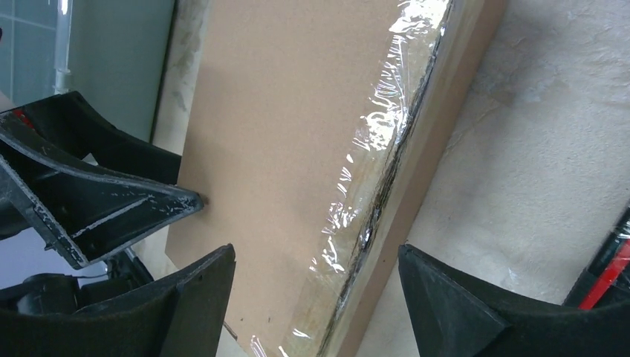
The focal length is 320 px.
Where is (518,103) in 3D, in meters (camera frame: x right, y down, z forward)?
(0.103, -0.041, 0.166)

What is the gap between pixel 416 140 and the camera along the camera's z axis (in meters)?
0.144

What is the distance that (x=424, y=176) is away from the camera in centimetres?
18.2

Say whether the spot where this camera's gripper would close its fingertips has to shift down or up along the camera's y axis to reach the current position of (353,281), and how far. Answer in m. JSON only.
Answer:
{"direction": "down", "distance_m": 0.023}

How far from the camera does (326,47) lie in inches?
6.53

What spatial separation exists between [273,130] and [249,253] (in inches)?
3.26

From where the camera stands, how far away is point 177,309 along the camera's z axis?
85mm

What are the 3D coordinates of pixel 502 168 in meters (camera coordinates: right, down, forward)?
(0.098, -0.008, 0.172)

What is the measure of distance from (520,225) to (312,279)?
0.374 ft

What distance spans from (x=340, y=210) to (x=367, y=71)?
68mm

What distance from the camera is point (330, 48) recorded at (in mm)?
164

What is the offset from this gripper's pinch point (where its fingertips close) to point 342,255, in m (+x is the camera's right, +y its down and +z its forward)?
(0.013, 0.010, 0.015)

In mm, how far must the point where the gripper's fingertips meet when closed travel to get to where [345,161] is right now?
41

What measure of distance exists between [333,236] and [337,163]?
3.8cm

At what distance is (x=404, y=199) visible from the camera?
6.46 inches

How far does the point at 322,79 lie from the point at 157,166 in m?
0.185

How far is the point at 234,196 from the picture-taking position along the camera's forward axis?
22.2cm

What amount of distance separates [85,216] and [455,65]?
235 millimetres

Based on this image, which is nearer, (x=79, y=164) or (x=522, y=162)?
(x=522, y=162)

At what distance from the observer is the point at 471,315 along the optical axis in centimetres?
7.7

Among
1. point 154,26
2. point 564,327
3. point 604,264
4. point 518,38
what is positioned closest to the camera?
point 564,327

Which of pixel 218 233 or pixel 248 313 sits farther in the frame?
pixel 218 233

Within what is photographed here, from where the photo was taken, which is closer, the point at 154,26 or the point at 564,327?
the point at 564,327

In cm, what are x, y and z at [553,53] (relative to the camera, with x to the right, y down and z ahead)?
(11.4, -6.3, 15.6)

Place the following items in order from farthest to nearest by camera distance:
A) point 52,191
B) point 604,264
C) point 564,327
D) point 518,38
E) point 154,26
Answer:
point 154,26
point 52,191
point 518,38
point 604,264
point 564,327

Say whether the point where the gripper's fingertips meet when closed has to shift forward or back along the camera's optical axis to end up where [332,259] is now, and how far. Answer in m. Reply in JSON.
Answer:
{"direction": "forward", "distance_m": 0.019}

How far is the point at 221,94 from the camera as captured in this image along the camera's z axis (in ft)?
0.746
